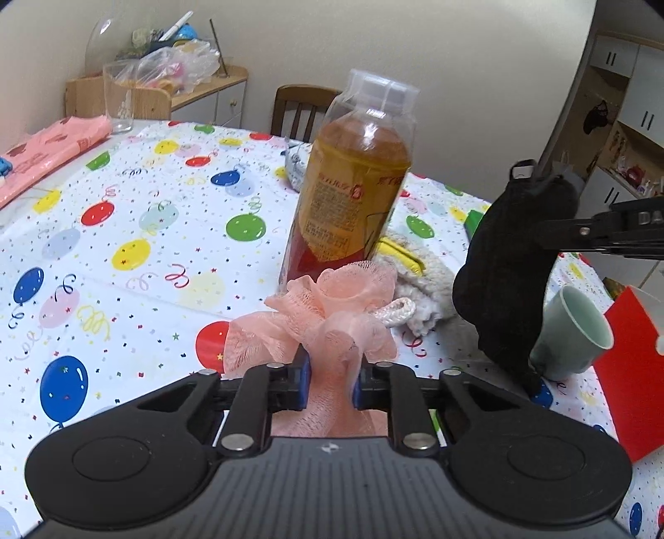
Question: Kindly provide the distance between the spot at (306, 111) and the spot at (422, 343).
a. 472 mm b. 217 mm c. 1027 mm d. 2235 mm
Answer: c

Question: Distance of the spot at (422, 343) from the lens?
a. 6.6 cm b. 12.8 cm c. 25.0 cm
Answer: c

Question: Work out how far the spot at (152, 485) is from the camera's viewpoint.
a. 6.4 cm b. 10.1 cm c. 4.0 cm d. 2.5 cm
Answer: c

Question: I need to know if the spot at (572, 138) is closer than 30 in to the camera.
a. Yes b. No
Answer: b

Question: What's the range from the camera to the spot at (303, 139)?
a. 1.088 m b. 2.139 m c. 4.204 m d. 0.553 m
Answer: a

